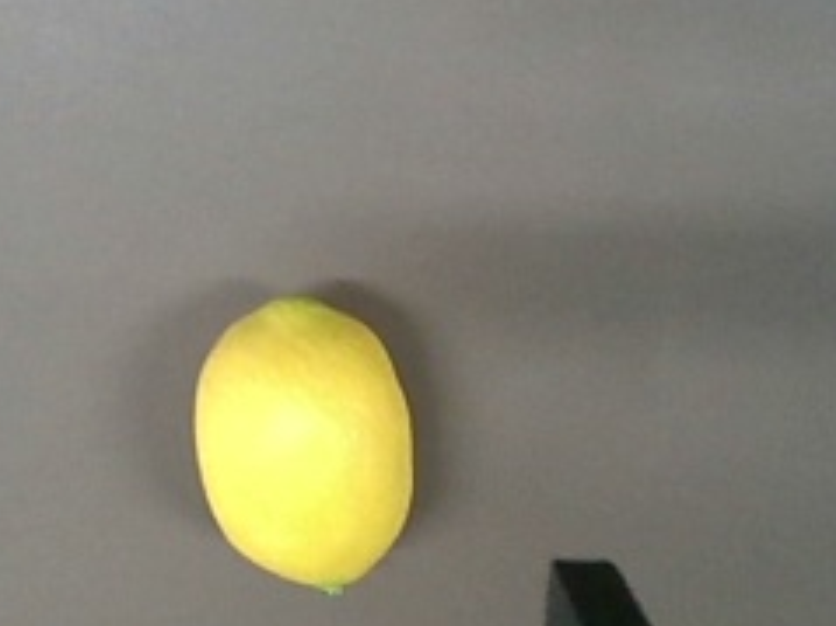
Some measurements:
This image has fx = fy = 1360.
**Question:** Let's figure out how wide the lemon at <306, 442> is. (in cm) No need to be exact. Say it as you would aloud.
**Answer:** Six centimetres.

